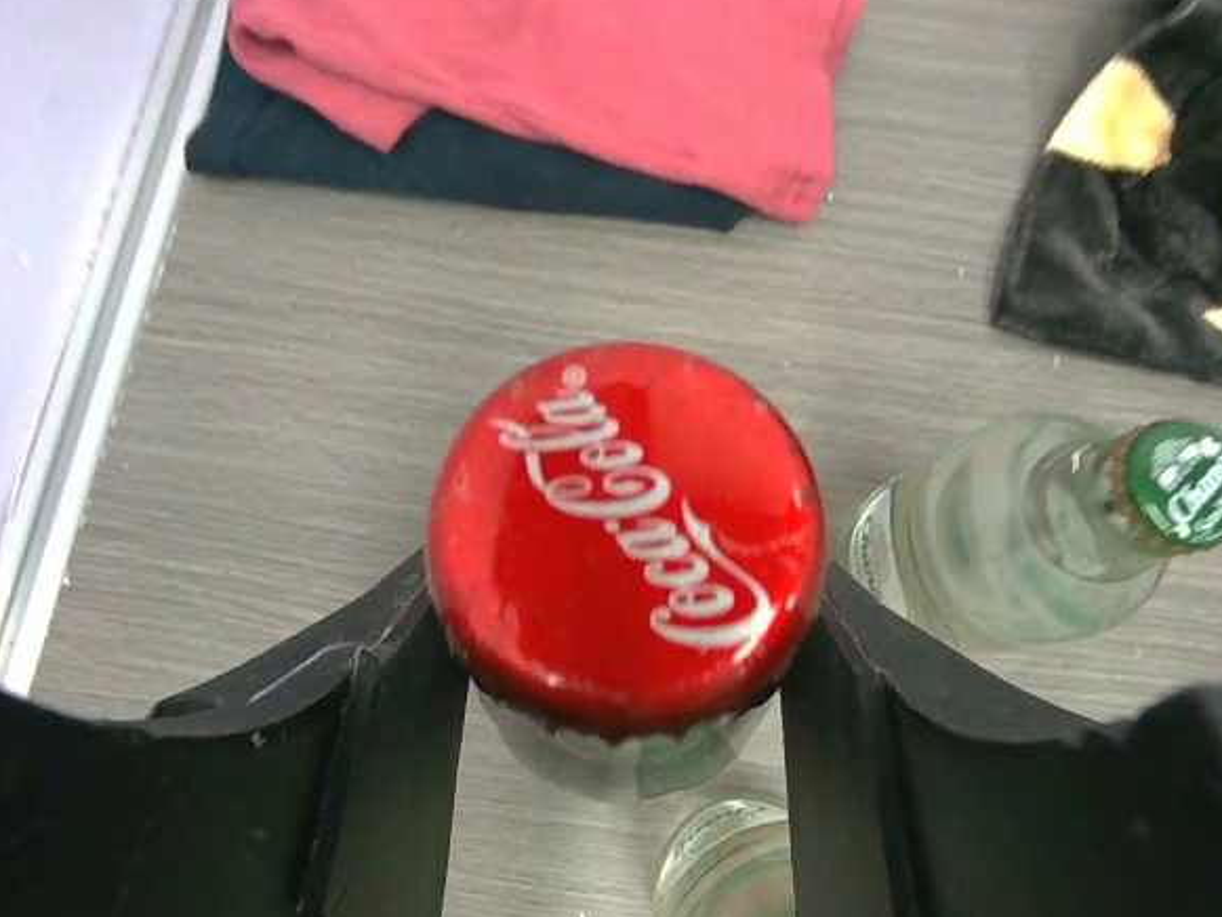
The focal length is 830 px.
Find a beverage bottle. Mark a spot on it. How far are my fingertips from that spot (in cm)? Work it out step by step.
Where the fingertips would meet: pixel (621, 554), depth: about 14.9 cm
Beverage bottle: pixel (1037, 531), depth: about 19.6 cm
Forward = object depth - fingertip depth = 19.6 - 14.9 = 4.7 cm
Right of the fingertips: about 9.9 cm
Down from the fingertips: about 0.0 cm
Total distance = sqrt(forward^2 + right^2 + down^2) = sqrt(4.7^2 + 9.9^2 + 0.0^2) = 11.0 cm
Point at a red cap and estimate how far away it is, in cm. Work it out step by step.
Pixel: (625, 528)
Edges: (429, 568), (821, 512)
Span in pixels = sqrt((821 - 429)^2 + (568 - 512)^2) = 396 px
Real span: about 4.8 cm
Distance from the camera = focal length * real span / span in pixels = 830 * 4.8 / 396 = 10.1 cm
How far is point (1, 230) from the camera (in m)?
0.338
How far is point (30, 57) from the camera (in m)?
0.344
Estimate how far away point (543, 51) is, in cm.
33.9
